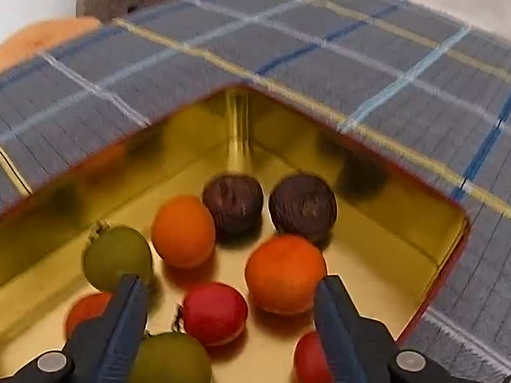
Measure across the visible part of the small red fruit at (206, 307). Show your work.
Actual size ≈ 3.1 cm
Edges: (188, 292), (240, 335)
Size in pixels = √((240 - 188)² + (335 - 292)²) = 67 px
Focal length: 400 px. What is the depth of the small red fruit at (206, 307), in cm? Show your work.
Distance = focal length · actual size / size in pixels = 400 · 3.1 / 67 = 18.5 cm
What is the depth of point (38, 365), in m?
0.071
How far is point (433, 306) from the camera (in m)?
0.192
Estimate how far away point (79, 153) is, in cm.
29.2
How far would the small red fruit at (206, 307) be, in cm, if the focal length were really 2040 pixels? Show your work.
Distance = focal length · actual size / size in pixels = 2040 · 3.1 / 67 = 94.4 cm
